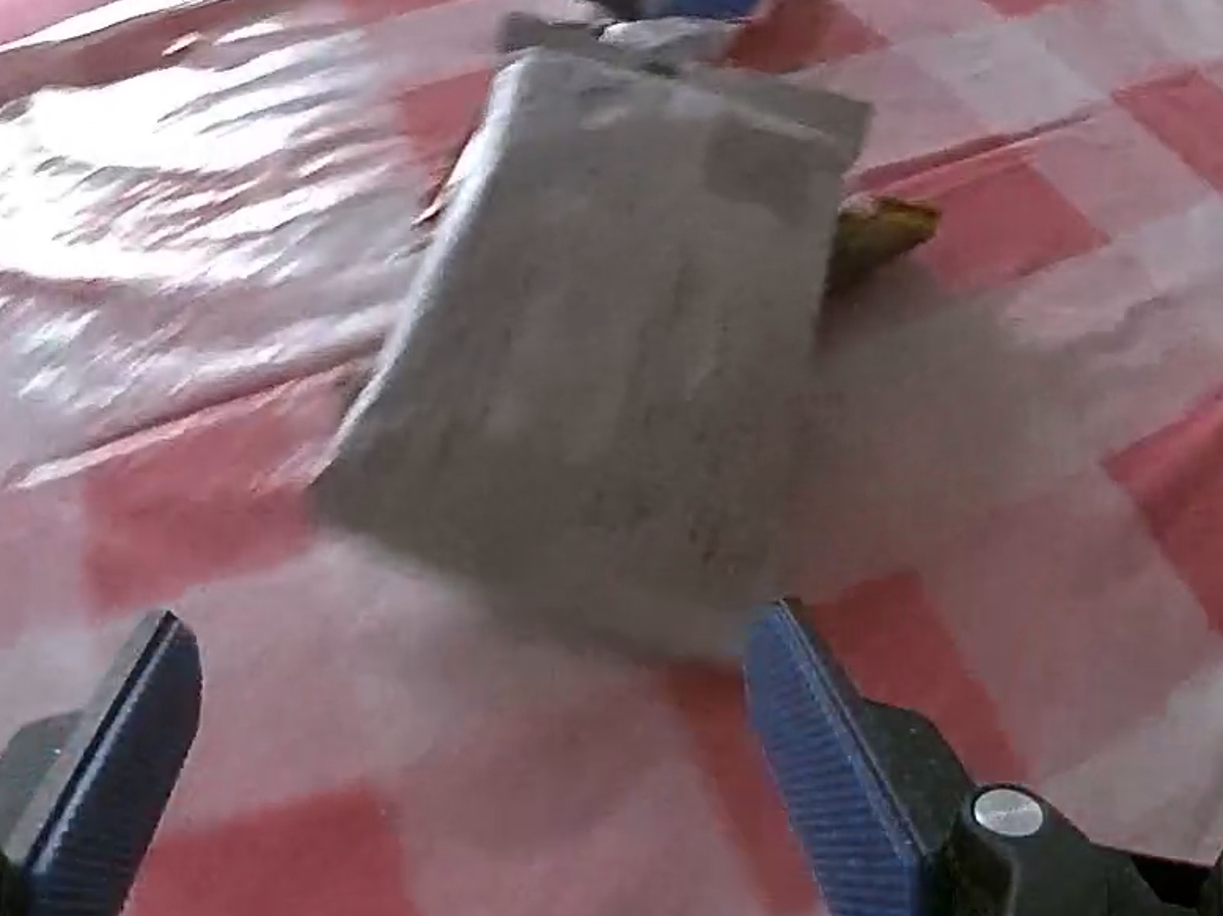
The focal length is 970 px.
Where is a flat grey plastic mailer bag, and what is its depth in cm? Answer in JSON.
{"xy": [612, 355], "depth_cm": 19.3}
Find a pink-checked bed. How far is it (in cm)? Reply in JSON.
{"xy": [1192, 448], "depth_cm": 18.2}
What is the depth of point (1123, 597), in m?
0.164
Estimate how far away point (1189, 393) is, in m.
0.191
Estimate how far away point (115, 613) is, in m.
0.205
